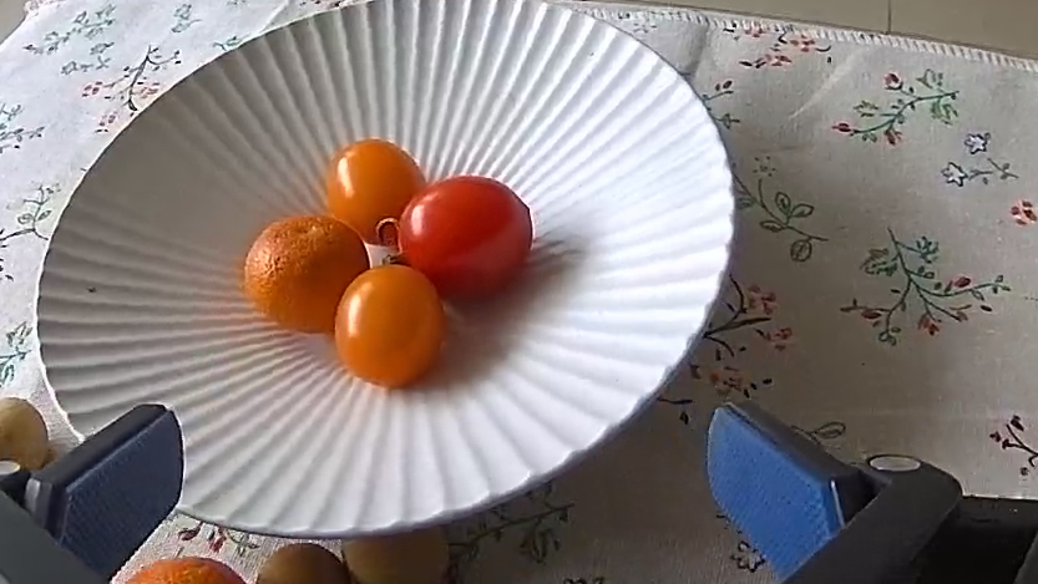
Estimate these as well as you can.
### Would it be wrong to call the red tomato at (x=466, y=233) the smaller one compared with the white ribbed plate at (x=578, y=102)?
no

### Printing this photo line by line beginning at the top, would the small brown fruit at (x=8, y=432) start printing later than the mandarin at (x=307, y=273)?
yes

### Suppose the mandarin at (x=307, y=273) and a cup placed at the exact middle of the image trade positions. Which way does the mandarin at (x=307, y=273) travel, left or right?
right

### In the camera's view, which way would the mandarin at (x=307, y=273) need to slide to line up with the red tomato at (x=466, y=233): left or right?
right

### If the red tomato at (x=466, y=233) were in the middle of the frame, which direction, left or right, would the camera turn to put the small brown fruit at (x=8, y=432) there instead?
left

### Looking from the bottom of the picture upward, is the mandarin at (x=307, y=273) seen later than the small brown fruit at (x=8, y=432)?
yes

